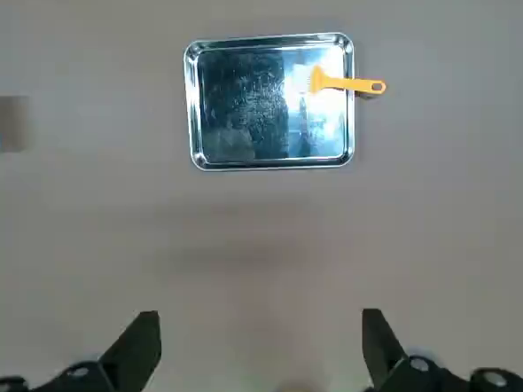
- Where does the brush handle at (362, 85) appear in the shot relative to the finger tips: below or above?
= above
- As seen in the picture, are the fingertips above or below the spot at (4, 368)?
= above
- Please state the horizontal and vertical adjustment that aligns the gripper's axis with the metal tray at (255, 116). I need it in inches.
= left 1.5 and up 5.1
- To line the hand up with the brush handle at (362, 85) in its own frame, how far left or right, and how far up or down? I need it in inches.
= right 5.0 and up 6.7
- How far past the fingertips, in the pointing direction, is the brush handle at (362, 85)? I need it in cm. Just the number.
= 38.7
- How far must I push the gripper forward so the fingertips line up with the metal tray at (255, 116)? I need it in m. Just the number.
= 0.424
